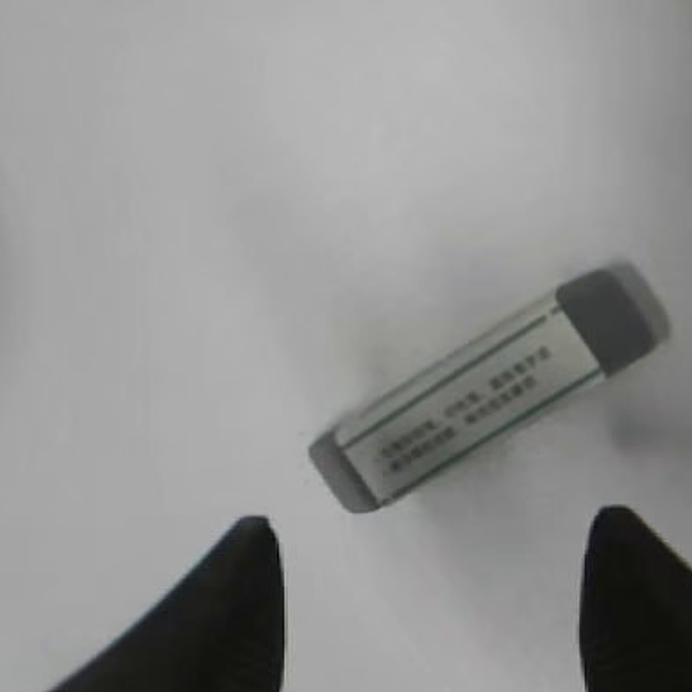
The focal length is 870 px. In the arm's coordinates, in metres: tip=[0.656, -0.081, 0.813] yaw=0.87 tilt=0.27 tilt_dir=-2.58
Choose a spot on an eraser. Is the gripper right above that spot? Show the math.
Eraser: at (490, 388)
Going straight down, the gripper lands at: (489, 462)
Error right in the image ≈ 0.002 m
Error up in the image ≈ 0.018 m
Image right, in the arm's axes = (cos(yaw), sin(yaw)) = (cos(0.87), sin(0.87)) = (0.645, 0.764)
Image up, in the arm's axes = (-sin(yaw), cos(yaw)) = (-0.764, 0.645)
Move = error right × image right + error up × image up = 0.002 × (0.645, 0.764) + 0.018 × (-0.764, 0.645) = (-0.012, 0.013) m
Goal = tip + move = (0.656, -0.081) + (-0.012, 0.013) = (0.644, -0.068) m
Distance to move = √((-0.012)² + 0.013²) = 0.018 m
Lined up (within 0.02 m)? 0.018 < 0.02, so yes
